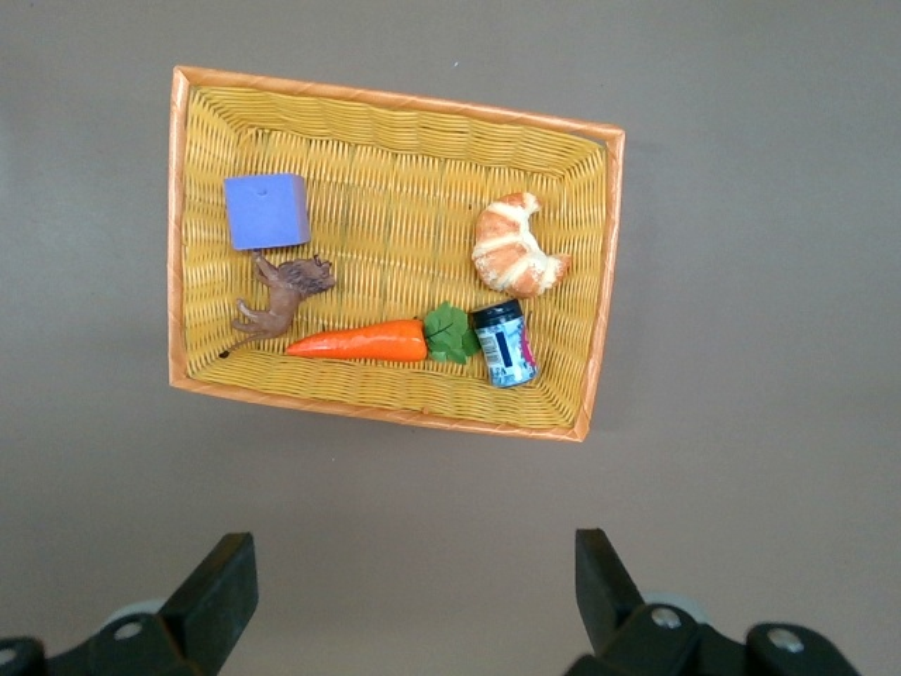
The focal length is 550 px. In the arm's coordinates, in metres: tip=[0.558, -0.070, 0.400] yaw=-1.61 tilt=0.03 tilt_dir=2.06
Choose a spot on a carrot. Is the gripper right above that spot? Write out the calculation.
Carrot: at (392, 341)
Where the gripper would land: (448, 353)
Error right in the image: about -0.054 m
Error up in the image: about 0.012 m
Image right, in the arm's axes = (cos(yaw), sin(yaw)) = (cos(-1.61), sin(-1.61)) = (-0.039, -0.999)
Image up, in the arm's axes = (-sin(yaw), cos(yaw)) = (0.999, -0.039)
Move = error right * image right + error up * image up = -0.054 * (-0.039, -0.999) + 0.012 * (0.999, -0.039) = (0.014, 0.053) m
New position = tip + move = (0.558, -0.070) + (0.014, 0.053) = (0.572, -0.017) m
Distance to move = sqrt(0.014^2 + 0.053^2) = 0.055 m
Lined up (within 0.02 m)? 0.055 >= 0.02, so no
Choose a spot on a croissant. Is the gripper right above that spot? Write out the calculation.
Croissant: at (511, 261)
Where the gripper would land: (448, 353)
Error right in the image: about 0.059 m
Error up in the image: about 0.086 m
Image right, in the arm's axes = (cos(yaw), sin(yaw)) = (cos(-1.61), sin(-1.61)) = (-0.039, -0.999)
Image up, in the arm's axes = (-sin(yaw), cos(yaw)) = (0.999, -0.039)
Move = error right * image right + error up * image up = 0.059 * (-0.039, -0.999) + 0.086 * (0.999, -0.039) = (0.084, -0.062) m
New position = tip + move = (0.558, -0.070) + (0.084, -0.062) = (0.642, -0.132) m
Distance to move = sqrt(0.084^2 + (-0.062)^2) = 0.104 m
Lined up (within 0.02 m)? 0.104 >= 0.02, so no
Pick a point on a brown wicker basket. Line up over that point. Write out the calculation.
Brown wicker basket: at (401, 169)
Where the gripper would land: (448, 353)
Error right in the image: about -0.044 m
Error up in the image: about 0.176 m
Image right, in the arm's axes = (cos(yaw), sin(yaw)) = (cos(-1.61), sin(-1.61)) = (-0.039, -0.999)
Image up, in the arm's axes = (-sin(yaw), cos(yaw)) = (0.999, -0.039)
Move = error right * image right + error up * image up = -0.044 * (-0.039, -0.999) + 0.176 * (0.999, -0.039) = (0.178, 0.037) m
New position = tip + move = (0.558, -0.070) + (0.178, 0.037) = (0.736, -0.033) m
Distance to move = sqrt(0.178^2 + 0.037^2) = 0.182 m
Already lined up (within 0.02 m)? 0.182 >= 0.02, so no
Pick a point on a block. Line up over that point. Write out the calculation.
Block: at (263, 203)
Where the gripper would land: (448, 353)
Error right in the image: about -0.159 m
Error up in the image: about 0.139 m
Image right, in the arm's axes = (cos(yaw), sin(yaw)) = (cos(-1.61), sin(-1.61)) = (-0.039, -0.999)
Image up, in the arm's axes = (-sin(yaw), cos(yaw)) = (0.999, -0.039)
Move = error right * image right + error up * image up = -0.159 * (-0.039, -0.999) + 0.139 * (0.999, -0.039) = (0.145, 0.153) m
New position = tip + move = (0.558, -0.070) + (0.145, 0.153) = (0.703, 0.083) m
Distance to move = sqrt(0.145^2 + 0.153^2) = 0.211 m
Already lined up (within 0.02 m)? 0.211 >= 0.02, so no
